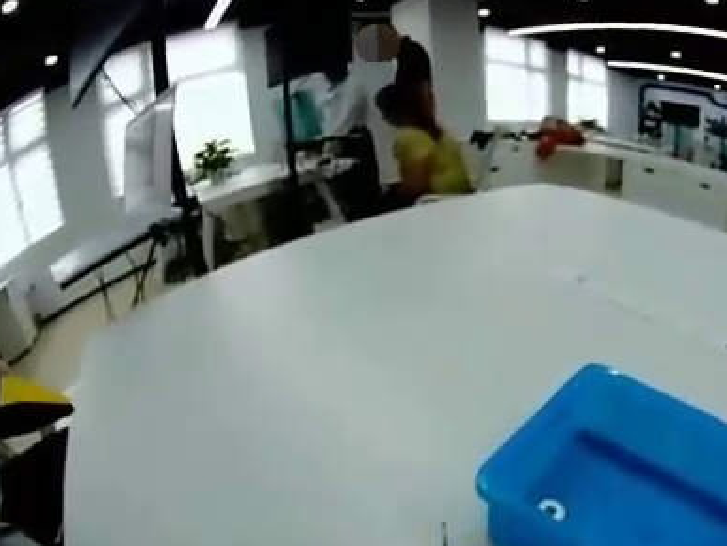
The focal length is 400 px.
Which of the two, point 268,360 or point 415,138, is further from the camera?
point 415,138

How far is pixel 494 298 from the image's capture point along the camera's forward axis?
1.373 feet

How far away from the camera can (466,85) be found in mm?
4080

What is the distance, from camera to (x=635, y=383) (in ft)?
0.602

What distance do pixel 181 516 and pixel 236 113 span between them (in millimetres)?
4434

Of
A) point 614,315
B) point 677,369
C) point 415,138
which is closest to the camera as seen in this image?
point 677,369

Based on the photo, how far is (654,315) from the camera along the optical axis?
34.5cm

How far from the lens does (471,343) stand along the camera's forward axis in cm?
34.3

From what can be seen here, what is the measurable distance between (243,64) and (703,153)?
545.2cm

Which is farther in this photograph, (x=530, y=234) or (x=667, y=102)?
(x=667, y=102)

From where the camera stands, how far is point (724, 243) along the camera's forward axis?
558mm

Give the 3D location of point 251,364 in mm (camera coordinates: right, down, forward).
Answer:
(-111, 83, 371)

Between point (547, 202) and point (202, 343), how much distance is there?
2.524 feet

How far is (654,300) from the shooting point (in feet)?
1.232

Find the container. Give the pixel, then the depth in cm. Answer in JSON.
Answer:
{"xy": [650, 499], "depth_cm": 15.5}

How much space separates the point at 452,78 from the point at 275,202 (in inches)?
101.21

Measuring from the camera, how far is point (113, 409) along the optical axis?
34.2 cm

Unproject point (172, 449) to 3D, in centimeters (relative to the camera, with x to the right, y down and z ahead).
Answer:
(-16.2, 12.8, 27.4)
